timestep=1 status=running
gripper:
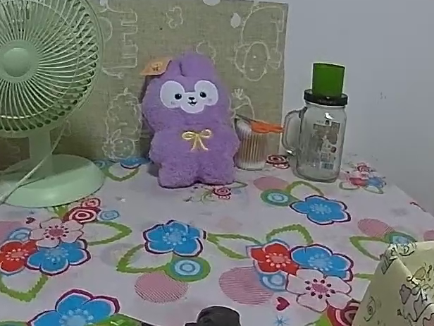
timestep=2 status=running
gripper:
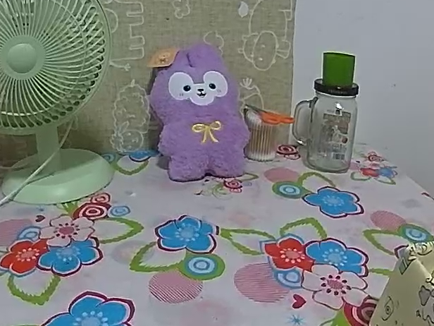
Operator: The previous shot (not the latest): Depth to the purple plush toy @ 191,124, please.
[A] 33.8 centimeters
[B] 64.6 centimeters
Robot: [B] 64.6 centimeters
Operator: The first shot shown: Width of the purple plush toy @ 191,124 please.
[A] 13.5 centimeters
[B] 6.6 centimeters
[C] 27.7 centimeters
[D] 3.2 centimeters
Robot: [A] 13.5 centimeters
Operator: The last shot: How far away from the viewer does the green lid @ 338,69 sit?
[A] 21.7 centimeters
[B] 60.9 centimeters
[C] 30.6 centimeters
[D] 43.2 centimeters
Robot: [B] 60.9 centimeters
